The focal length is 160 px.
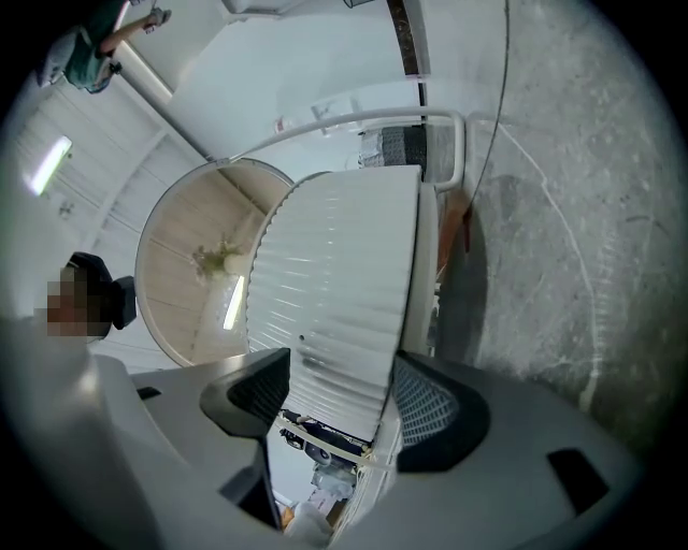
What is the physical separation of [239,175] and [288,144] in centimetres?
113.8

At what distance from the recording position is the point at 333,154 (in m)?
1.499

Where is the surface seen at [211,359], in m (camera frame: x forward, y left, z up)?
(2.187, 2.385, -1.531)

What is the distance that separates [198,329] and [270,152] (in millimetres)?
2783

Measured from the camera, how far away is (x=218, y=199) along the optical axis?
81.38 inches

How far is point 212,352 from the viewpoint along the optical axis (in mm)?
2216

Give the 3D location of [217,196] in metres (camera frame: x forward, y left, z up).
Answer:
(2.037, 2.031, 1.231)

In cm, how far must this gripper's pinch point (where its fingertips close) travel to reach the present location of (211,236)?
297.2

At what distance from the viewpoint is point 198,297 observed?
200.8cm

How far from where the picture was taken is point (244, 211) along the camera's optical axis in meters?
2.542

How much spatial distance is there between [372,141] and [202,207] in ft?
8.314

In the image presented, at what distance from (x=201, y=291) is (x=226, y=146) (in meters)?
2.159

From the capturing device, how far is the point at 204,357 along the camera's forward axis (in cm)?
200.9

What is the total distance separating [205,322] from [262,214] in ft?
6.994

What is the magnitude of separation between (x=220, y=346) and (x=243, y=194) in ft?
8.893

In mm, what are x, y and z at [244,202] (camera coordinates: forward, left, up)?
(2397, 1738, 1222)

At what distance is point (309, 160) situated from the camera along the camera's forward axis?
1633mm

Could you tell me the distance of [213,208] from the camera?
6.651ft

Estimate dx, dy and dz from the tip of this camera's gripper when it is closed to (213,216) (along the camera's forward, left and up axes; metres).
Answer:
(1.953, 2.074, 0.951)

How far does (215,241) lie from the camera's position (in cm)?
218.3
